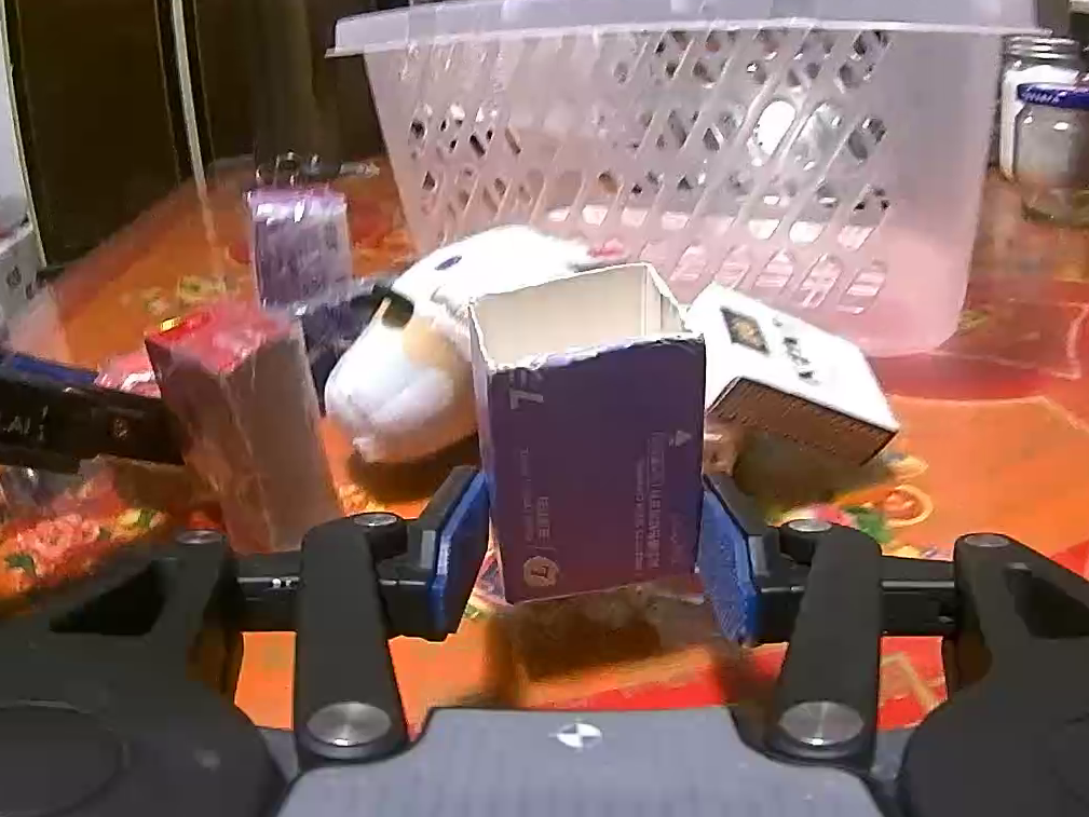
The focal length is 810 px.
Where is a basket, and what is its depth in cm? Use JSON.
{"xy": [789, 143], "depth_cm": 25.4}
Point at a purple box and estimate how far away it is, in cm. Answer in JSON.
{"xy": [590, 367], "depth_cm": 11.8}
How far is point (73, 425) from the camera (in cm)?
15.3
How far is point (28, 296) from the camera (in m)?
1.129
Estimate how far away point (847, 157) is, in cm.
24.8
